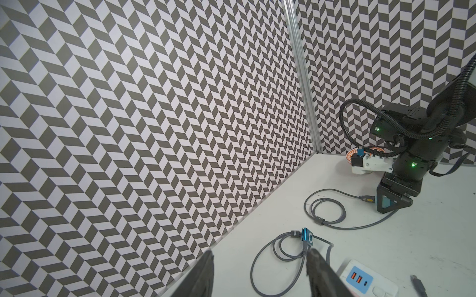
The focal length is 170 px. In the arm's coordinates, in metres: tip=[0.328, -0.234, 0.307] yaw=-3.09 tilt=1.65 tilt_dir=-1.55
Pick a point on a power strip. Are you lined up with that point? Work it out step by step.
Power strip: pixel (364, 282)
Going straight down, the gripper lands: below the picture
Error right in the picture: about 0.112 m
Error up in the picture: about 0.137 m
Picture right, in the arm's axes = (cos(yaw), sin(yaw)) = (cos(-3.09), sin(-3.09)) = (-0.999, -0.052)
Picture up, in the arm's axes = (-sin(yaw), cos(yaw)) = (0.052, -0.999)
Move = error right * picture right + error up * picture up = 0.112 * (-0.999, -0.052) + 0.137 * (0.052, -0.999) = (-0.105, -0.143) m
New position = tip + move = (0.328, -0.234) + (-0.105, -0.143) = (0.223, -0.377) m
Distance to move = sqrt((-0.105)^2 + (-0.143)^2) = 0.177 m
Lined up (within 0.02 m)? 0.177 >= 0.02, so no
